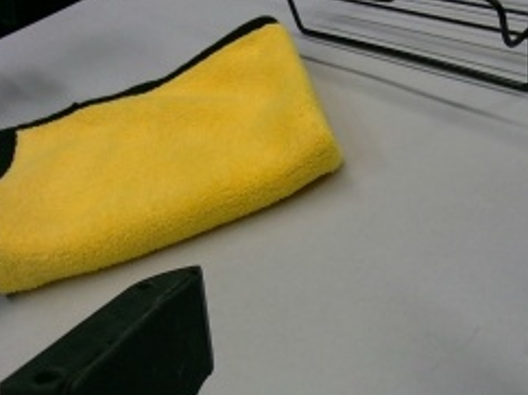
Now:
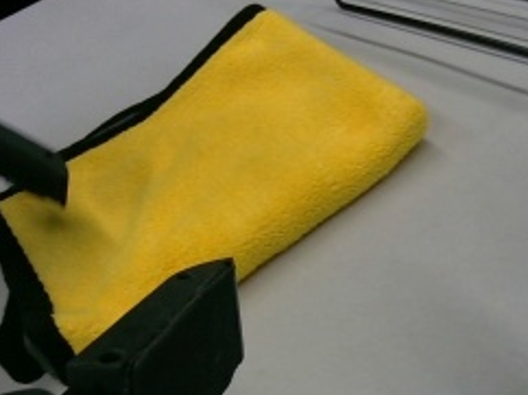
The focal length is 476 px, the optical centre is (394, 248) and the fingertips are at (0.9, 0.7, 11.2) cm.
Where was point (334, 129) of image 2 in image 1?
[257, 143]
